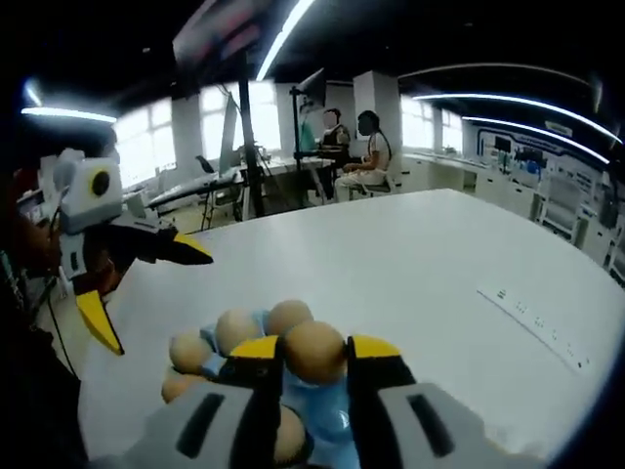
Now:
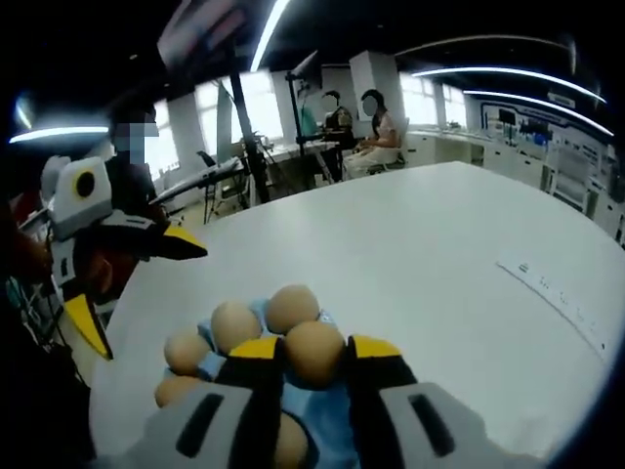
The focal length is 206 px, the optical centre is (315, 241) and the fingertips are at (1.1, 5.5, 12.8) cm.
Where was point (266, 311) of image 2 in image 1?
[265, 320]
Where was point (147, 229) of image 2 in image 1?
[157, 233]
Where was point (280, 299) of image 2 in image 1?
[279, 311]
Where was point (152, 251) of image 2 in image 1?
[160, 254]
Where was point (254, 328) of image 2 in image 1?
[255, 333]
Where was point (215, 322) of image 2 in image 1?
[219, 328]
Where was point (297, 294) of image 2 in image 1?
[294, 307]
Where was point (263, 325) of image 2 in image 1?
[262, 333]
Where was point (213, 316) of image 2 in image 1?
[217, 321]
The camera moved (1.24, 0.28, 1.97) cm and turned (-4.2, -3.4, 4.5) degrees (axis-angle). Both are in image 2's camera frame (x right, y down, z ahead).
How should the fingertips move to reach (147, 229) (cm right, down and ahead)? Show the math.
Match in image 1: (157, 233)
Lens distortion: too large to triangulate
Depth ≈ 14.8 cm
Right of the camera ≈ -16.0 cm
Down from the camera ≈ -1.2 cm
Offset = (right, down, depth) - fingertips = (-16.0, -1.2, 14.8) - (1.1, 5.5, 12.8) = (-17.1, -6.7, 2.0) cm
Between the fingers? no
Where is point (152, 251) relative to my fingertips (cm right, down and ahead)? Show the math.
Match in image 1: (160, 254)
Lens distortion: too large to triangulate
Depth ≈ 15.3 cm
Right of the camera ≈ -15.7 cm
Down from the camera ≈ 1.0 cm
Offset = (right, down, depth) - fingertips = (-15.7, 1.0, 15.3) - (1.1, 5.5, 12.8) = (-16.8, -4.5, 2.5) cm
Between the fingers? no
